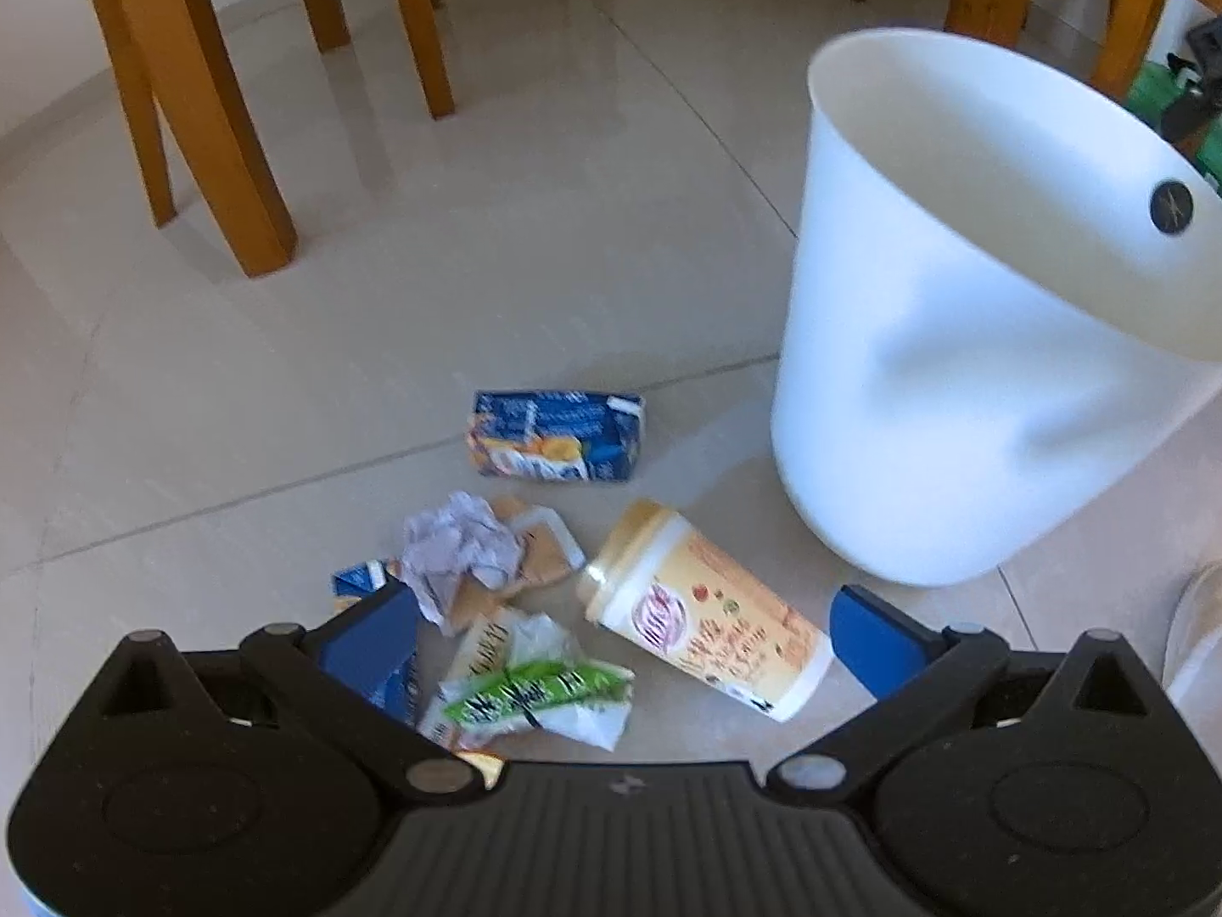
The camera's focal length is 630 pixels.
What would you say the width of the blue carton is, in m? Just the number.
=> 0.057
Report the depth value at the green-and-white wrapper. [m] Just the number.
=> 0.302
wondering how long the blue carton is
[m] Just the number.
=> 0.106
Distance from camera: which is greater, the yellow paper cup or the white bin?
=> yellow paper cup
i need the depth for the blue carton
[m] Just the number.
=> 0.374
